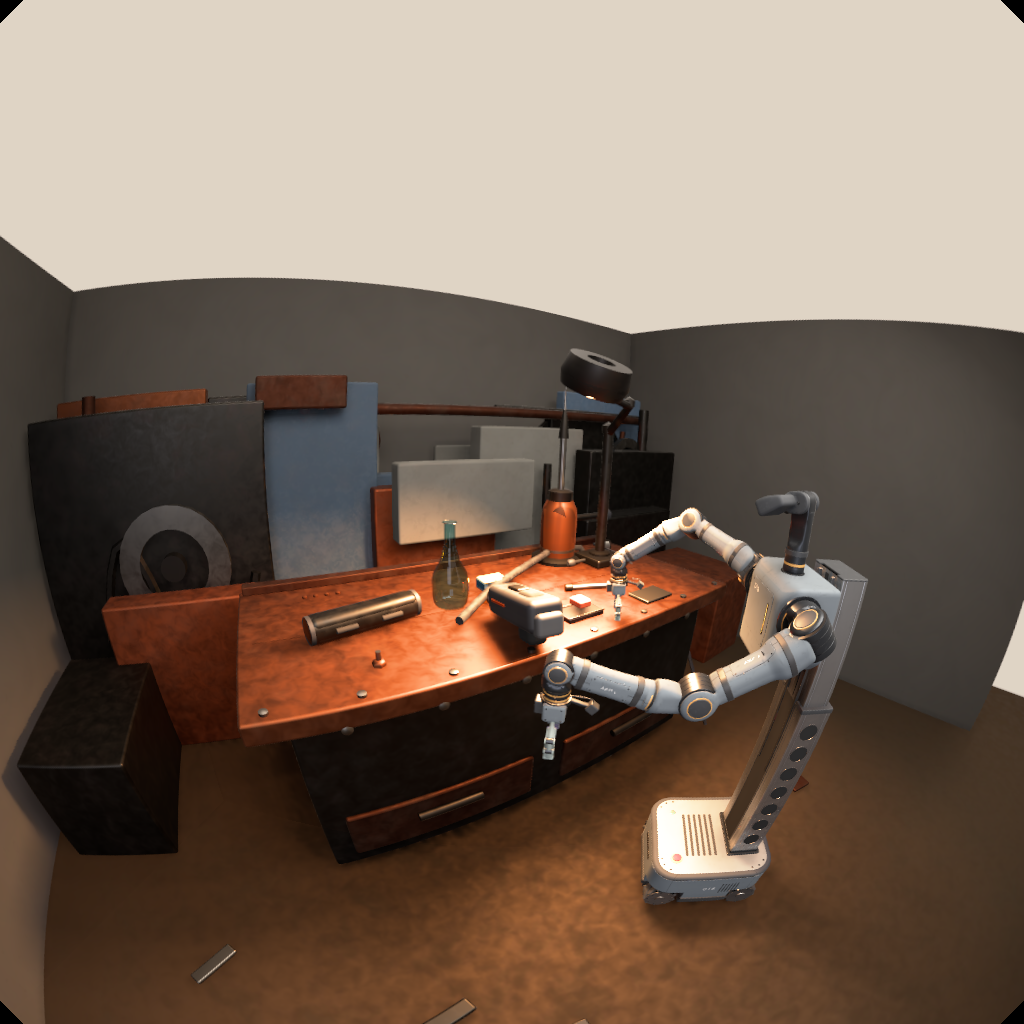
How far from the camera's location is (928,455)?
5.885ft

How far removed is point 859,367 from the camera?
2.137m

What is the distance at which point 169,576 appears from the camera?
64.43 inches

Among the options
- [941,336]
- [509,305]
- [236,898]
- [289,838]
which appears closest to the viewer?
[236,898]

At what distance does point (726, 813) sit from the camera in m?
1.198

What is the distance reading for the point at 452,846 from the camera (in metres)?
1.365

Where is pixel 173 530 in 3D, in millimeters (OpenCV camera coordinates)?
(-1701, 93, 1674)

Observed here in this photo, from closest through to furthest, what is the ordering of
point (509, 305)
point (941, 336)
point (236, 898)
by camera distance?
1. point (236, 898)
2. point (941, 336)
3. point (509, 305)

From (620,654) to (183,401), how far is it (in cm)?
256.8

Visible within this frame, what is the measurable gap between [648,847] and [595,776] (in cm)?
61.6

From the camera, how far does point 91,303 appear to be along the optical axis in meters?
1.495

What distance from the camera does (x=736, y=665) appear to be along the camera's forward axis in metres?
0.808

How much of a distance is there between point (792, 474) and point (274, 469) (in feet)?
11.285

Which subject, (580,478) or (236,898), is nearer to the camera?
(236,898)

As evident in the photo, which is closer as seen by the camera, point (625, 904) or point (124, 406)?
point (625, 904)

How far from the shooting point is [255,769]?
158.8cm

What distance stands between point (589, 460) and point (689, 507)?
1185 mm

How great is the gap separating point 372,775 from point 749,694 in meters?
2.412

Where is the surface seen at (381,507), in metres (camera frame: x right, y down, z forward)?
(-0.733, -0.025, 2.323)

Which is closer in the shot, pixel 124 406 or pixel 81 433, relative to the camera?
pixel 81 433

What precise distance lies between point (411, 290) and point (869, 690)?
4435mm

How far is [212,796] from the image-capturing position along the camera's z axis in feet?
4.378

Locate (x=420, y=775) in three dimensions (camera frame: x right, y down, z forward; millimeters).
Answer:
(-316, 911, 1259)
